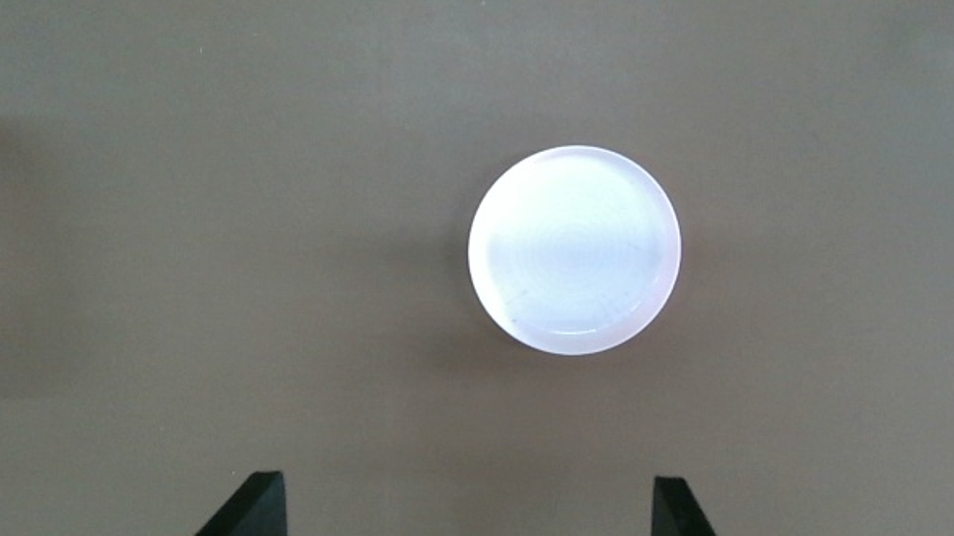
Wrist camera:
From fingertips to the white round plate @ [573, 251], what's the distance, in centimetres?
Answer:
40.7
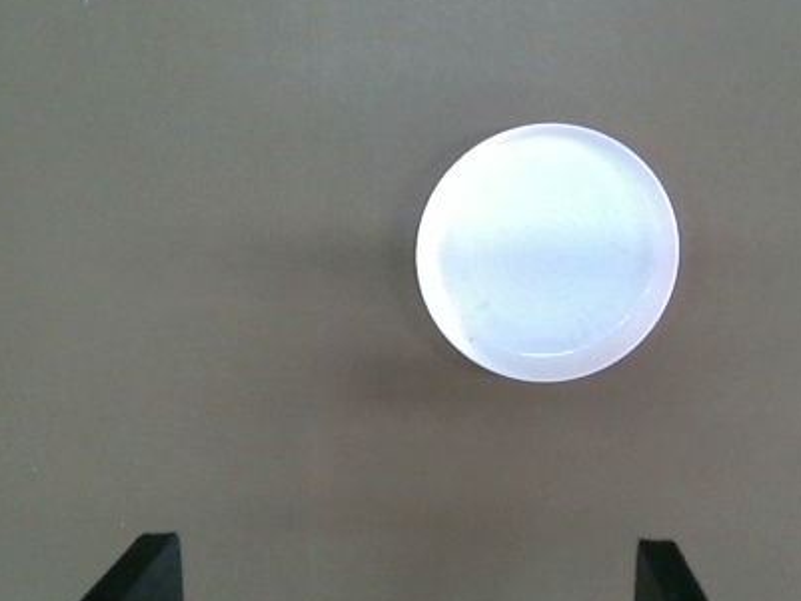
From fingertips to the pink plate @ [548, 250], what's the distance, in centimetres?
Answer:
40.9
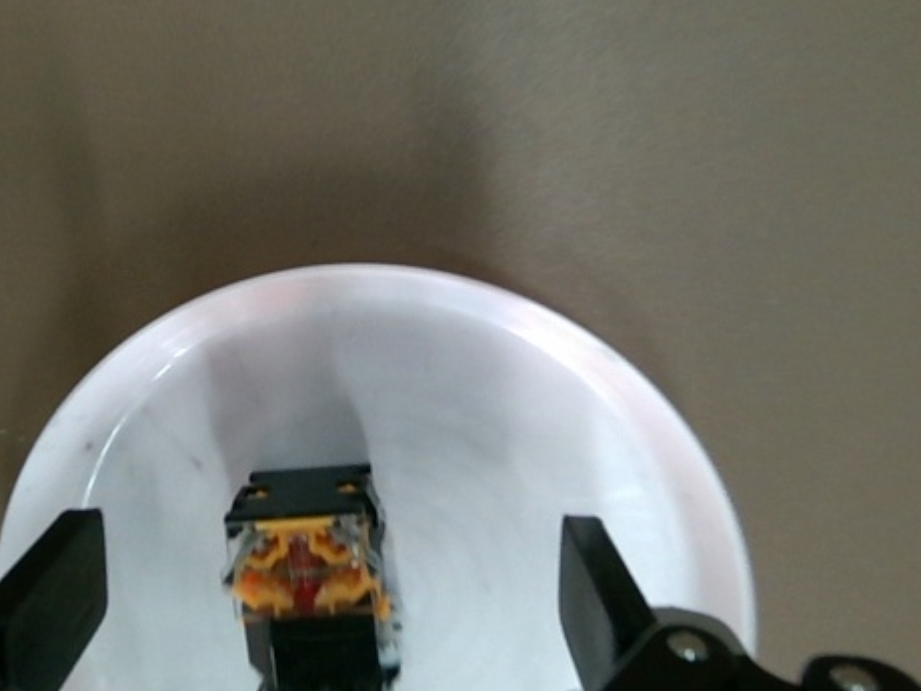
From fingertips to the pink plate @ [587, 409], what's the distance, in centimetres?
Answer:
6.7
